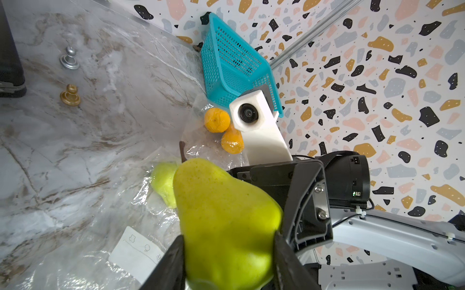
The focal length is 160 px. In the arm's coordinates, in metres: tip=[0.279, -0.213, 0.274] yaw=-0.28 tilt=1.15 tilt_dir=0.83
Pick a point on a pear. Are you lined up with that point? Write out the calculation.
Pear: pixel (226, 221)
Spot straight below the gripper: (229, 243)
Offset right in the picture ≈ -0.008 m
Offset up in the picture ≈ 0.010 m
Picture right, in the arm's axes = (cos(yaw), sin(yaw)) = (cos(-0.28), sin(-0.28)) = (0.961, -0.276)
Picture up, in the arm's axes = (-sin(yaw), cos(yaw)) = (0.276, 0.961)
Move = offset right × picture right + offset up × picture up = -0.008 × (0.961, -0.276) + 0.010 × (0.276, 0.961) = (-0.005, 0.012) m
Target = tip + move = (0.279, -0.213) + (-0.005, 0.012) = (0.274, -0.201) m
Distance to move = √((-0.005)² + 0.012²) = 0.013 m
Lined up (within 0.02 m)? 0.013 < 0.02, so yes
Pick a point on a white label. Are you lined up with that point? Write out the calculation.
White label: pixel (136, 251)
Spot straight below the gripper: (229, 243)
Offset right in the picture ≈ 0.036 m, after correcting for the viewing angle (in raw pixels, the point is left of the landing spot)
Offset up in the picture ≈ -0.009 m
Picture right, in the arm's axes = (cos(yaw), sin(yaw)) = (cos(-0.28), sin(-0.28)) = (0.961, -0.276)
Picture up, in the arm's axes = (-sin(yaw), cos(yaw)) = (0.276, 0.961)
Move = offset right × picture right + offset up × picture up = 0.036 × (0.961, -0.276) + (-0.009) × (0.276, 0.961) = (0.032, -0.019) m
Target = tip + move = (0.279, -0.213) + (0.032, -0.019) = (0.311, -0.232) m
Distance to move = √(0.032² + (-0.019)²) = 0.037 m
Lined up (within 0.02 m)? 0.037 ≥ 0.02, so no
